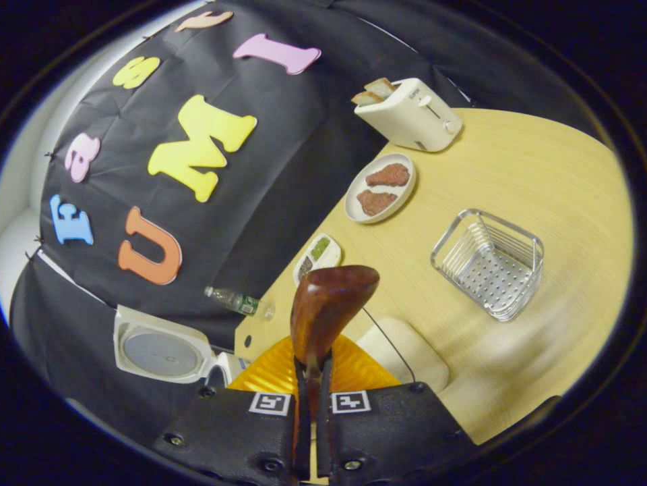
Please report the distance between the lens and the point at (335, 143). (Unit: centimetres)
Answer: ~63.3 centimeters.
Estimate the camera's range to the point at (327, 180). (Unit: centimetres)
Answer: ~68.4 centimeters.
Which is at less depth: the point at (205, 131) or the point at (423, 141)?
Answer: The point at (423, 141).
